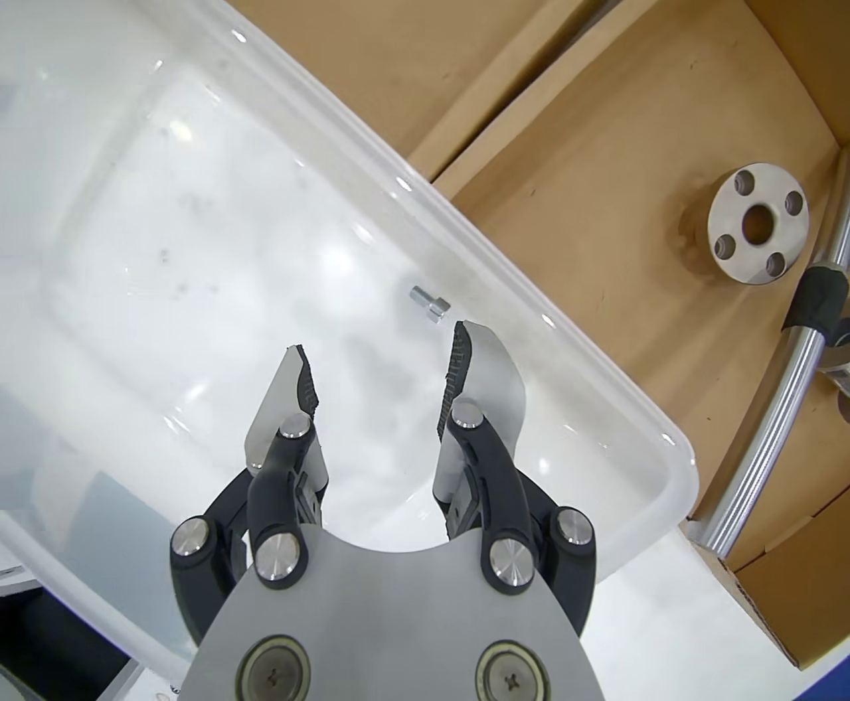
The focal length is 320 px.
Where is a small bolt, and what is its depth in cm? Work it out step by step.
Location: (431, 303)
Edges: (411, 290), (444, 314)
Apparent span = √((444 - 411)² + (314 - 290)²) = 41 px
Actual span ≈ 2.4 cm
Distance from the camera = focal length × actual span / apparent span = 320 × 2.4 / 41 = 18.7 cm
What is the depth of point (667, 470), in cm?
19.2
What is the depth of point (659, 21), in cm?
15.2
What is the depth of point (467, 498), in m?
0.07
